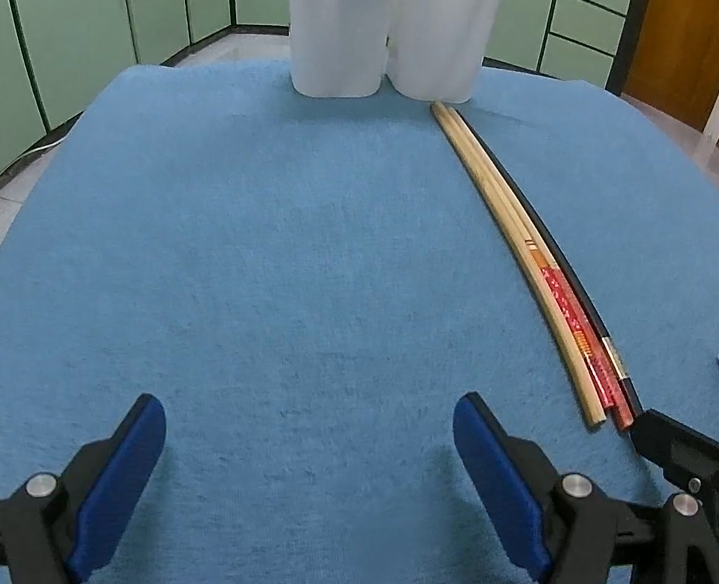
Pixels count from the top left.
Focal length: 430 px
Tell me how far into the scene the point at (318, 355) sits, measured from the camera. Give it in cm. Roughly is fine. 14 centimetres.
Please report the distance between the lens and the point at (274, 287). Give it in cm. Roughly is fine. 16 centimetres.
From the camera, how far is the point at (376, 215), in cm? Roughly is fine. 19 centimetres.
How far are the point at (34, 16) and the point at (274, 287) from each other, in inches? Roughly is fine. 57 inches.
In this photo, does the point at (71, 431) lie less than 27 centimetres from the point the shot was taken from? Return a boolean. True
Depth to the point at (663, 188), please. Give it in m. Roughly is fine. 0.26 metres.
